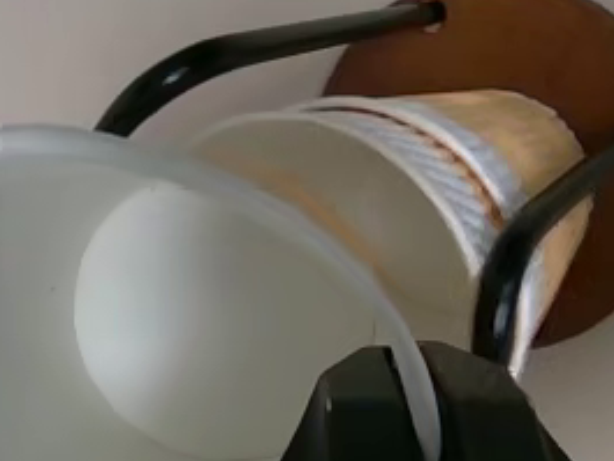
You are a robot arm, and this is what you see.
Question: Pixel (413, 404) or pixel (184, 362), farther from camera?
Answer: pixel (184, 362)

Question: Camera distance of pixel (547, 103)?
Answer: 9.4 in

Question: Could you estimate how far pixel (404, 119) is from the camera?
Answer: 7.1 in

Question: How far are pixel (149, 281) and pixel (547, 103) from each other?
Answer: 5.1 in

